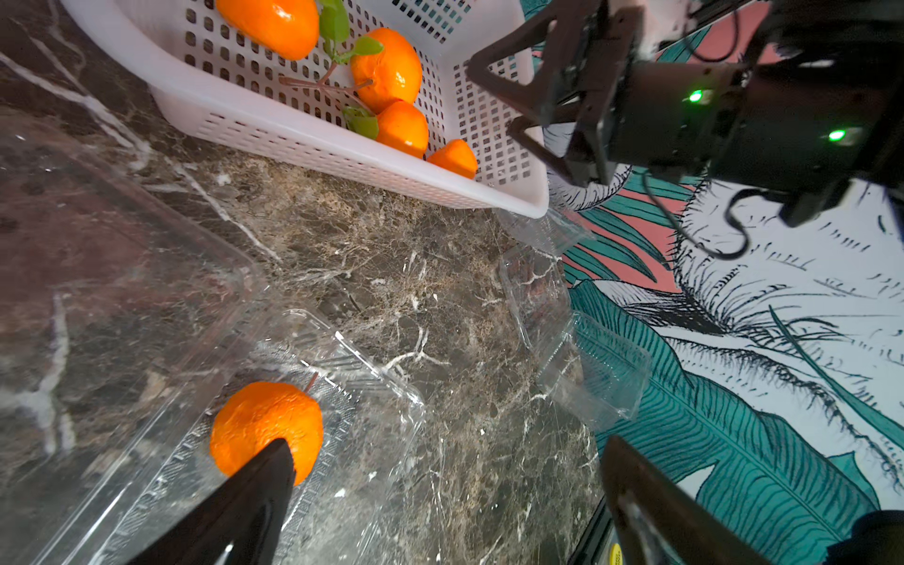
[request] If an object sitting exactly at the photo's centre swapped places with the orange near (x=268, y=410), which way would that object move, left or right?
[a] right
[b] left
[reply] b
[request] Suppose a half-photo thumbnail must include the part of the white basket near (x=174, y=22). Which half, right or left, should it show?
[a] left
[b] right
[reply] a
